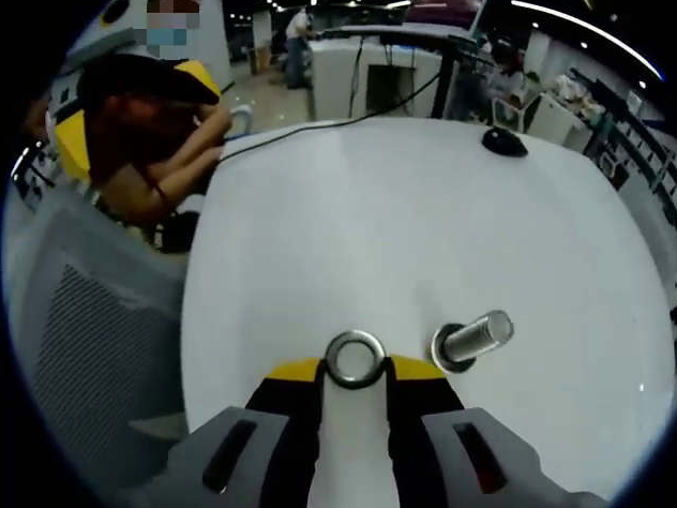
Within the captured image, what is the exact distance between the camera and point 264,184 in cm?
24.1

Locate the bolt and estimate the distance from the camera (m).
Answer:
[474, 340], 0.093 m

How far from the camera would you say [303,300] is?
16.5 centimetres

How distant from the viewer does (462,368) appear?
0.390 ft

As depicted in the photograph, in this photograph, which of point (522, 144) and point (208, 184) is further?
point (208, 184)

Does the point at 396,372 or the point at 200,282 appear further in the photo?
the point at 200,282

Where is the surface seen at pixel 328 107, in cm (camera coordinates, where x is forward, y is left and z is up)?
(173.9, 10.4, 131.6)

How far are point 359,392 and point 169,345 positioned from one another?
0.160 meters

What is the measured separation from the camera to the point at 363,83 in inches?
56.23

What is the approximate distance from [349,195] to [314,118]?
2250mm

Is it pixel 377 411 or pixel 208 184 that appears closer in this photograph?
pixel 377 411

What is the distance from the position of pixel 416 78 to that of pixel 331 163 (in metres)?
1.811

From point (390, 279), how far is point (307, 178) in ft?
0.478

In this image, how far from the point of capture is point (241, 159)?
0.278 metres

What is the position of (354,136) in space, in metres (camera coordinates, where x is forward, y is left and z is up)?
(0.294, -0.021, 0.168)

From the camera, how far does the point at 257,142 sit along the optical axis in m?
0.301

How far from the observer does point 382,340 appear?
14.7 cm

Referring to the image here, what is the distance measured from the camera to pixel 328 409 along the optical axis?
122 millimetres
